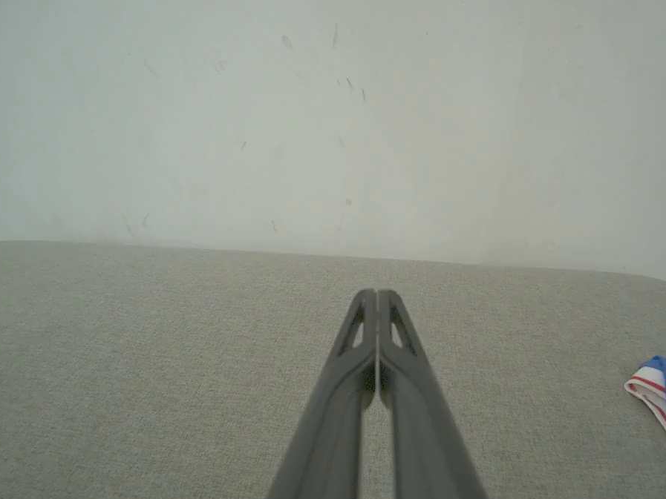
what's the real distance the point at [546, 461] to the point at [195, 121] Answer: 57.5 centimetres or so.
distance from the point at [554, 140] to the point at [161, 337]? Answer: It comes to 51.2 centimetres.
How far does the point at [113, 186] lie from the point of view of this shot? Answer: 65.2 centimetres.
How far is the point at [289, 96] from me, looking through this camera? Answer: That's 50.6 centimetres.
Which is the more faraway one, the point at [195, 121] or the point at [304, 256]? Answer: The point at [195, 121], by depth.
